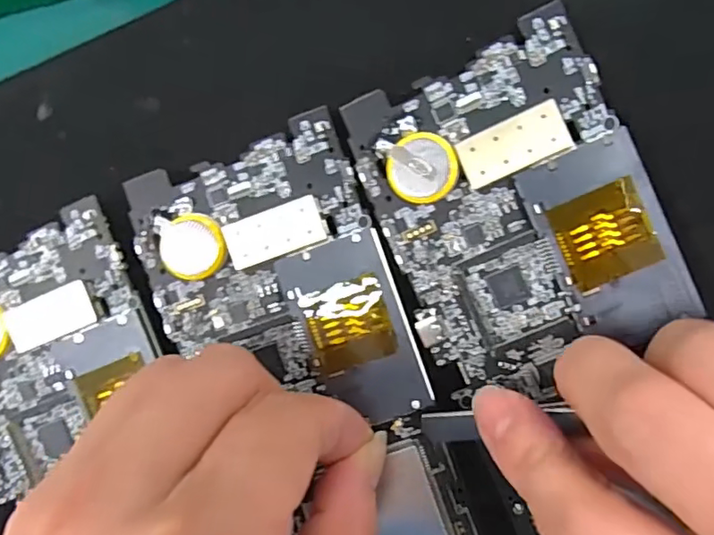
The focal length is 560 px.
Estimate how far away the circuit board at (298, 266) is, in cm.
17.3
